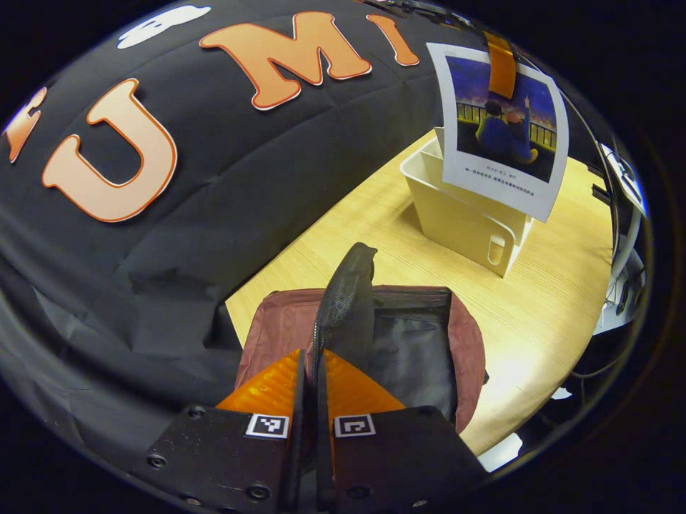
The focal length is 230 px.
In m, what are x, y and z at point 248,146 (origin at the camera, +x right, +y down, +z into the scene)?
(-0.196, -0.280, 0.417)

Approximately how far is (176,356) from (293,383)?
1.859ft

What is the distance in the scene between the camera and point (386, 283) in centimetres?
49.6

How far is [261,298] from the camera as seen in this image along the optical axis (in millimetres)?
612

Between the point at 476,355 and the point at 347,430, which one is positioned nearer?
the point at 347,430

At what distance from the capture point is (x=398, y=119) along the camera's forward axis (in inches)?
25.22

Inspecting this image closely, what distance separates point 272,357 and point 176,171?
46.3 centimetres

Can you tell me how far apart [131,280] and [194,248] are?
0.727ft

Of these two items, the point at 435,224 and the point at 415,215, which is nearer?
the point at 435,224

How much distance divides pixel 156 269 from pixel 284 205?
0.405 metres

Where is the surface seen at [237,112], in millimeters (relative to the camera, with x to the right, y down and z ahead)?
(-200, -347, 347)

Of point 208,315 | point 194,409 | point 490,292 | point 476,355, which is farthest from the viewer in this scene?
point 208,315

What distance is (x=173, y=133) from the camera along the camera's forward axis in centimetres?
29.3

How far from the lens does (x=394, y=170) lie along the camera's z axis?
0.718 metres

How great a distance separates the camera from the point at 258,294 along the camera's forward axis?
62.4cm

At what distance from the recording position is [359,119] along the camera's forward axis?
21.58 inches

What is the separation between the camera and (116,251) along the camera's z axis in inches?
13.83
